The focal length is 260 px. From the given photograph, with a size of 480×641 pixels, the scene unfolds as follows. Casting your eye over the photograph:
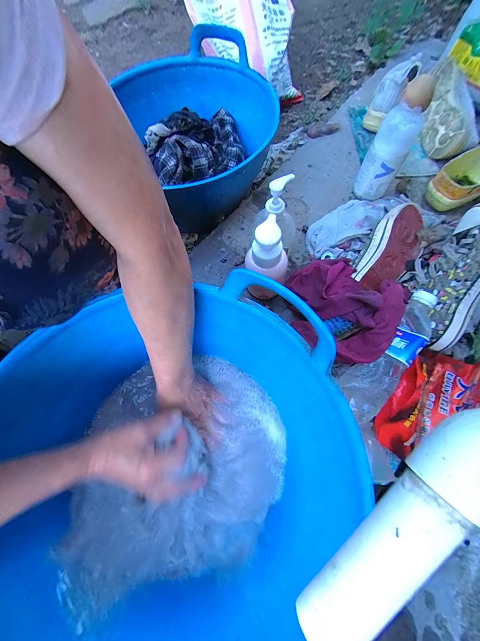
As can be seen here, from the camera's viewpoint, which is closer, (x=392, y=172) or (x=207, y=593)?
(x=207, y=593)

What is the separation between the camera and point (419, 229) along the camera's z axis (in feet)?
1.579

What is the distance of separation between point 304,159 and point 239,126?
0.178m

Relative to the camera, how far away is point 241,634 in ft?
0.847

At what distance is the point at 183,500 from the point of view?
1.108ft

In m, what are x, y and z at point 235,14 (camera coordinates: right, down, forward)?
(-0.011, -0.755, 0.635)

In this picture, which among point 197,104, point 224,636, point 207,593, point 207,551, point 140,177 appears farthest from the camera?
point 197,104

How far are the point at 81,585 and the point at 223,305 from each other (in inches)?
13.90

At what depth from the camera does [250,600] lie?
0.283 m

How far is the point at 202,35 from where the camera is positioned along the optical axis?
560mm

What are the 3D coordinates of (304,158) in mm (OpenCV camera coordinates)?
(154, -385, 612)

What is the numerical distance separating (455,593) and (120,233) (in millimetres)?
420

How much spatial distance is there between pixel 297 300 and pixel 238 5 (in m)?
0.858

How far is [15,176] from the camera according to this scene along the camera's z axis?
0.407ft

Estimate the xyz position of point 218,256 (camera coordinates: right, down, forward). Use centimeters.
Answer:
(-4.3, -13.0, 51.8)

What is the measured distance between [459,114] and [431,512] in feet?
2.548

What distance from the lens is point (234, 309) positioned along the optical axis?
0.297 meters

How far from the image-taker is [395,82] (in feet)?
1.809

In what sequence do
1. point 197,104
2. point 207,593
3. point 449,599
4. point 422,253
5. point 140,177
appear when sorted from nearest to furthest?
point 140,177
point 449,599
point 207,593
point 422,253
point 197,104

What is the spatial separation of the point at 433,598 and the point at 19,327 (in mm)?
439

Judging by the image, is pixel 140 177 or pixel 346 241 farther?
pixel 346 241

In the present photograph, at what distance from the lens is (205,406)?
37.7 cm

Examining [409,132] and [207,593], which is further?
[409,132]
